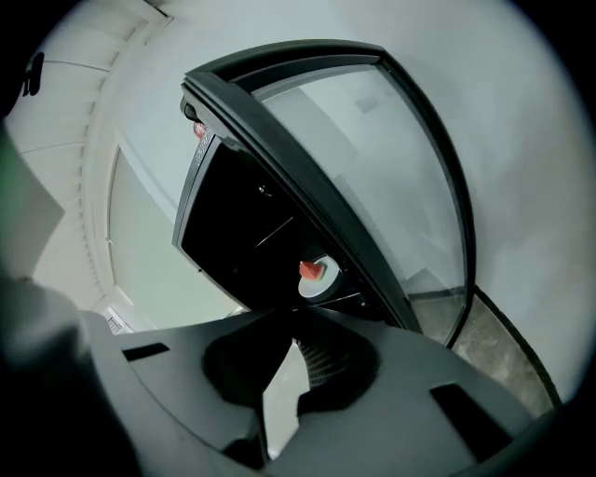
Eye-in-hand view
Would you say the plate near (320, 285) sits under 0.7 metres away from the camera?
Yes.
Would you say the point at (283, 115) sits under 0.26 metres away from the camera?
Yes.
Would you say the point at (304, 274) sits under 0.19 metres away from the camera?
No.
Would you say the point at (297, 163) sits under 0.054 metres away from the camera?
No.
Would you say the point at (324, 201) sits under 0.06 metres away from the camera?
No.
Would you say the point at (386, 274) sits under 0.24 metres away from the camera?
Yes.
